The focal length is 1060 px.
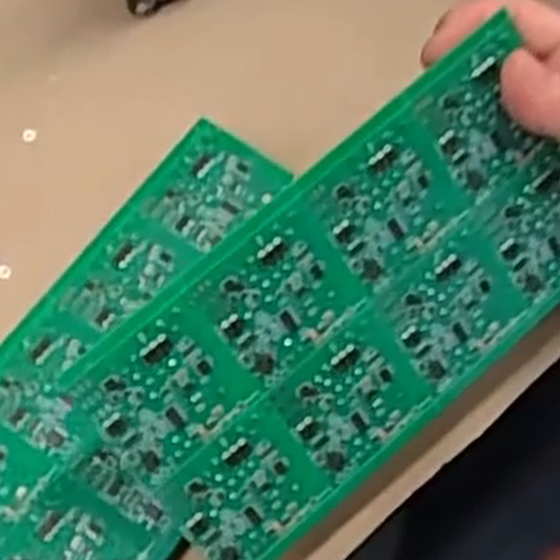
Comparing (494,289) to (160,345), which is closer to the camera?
(160,345)

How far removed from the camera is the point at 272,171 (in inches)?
19.19

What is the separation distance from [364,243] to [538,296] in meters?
0.085

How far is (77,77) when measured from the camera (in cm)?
53.1

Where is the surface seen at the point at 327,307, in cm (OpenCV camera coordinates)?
(1.8, 1.1, 40.5)

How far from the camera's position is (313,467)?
1.349 feet

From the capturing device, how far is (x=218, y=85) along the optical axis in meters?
0.565

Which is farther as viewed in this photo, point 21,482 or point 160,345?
point 21,482

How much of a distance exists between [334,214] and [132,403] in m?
0.103

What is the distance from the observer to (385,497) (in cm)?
46.0

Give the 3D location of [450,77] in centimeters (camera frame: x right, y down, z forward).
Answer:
(6.4, -7.6, 41.3)

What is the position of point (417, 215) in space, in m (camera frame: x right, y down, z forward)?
(0.053, -0.024, 0.416)

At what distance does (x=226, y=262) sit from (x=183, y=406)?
0.055m

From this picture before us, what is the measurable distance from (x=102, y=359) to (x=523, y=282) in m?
0.177

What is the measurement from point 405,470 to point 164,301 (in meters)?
0.148

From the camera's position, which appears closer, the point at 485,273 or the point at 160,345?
the point at 160,345

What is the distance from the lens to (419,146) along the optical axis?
41.1cm

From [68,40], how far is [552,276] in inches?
10.29

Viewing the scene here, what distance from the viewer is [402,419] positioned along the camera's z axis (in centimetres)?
42.3

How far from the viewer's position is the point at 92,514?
0.423 m

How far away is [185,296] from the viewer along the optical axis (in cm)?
38.3
